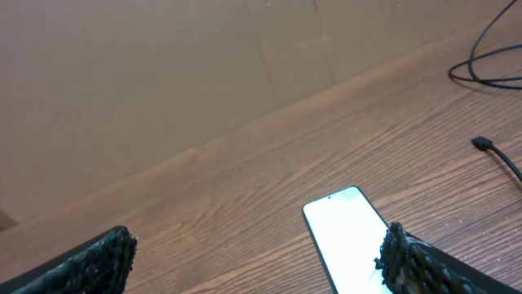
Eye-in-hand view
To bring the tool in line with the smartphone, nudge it right.
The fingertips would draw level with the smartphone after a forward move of 15.6 cm.
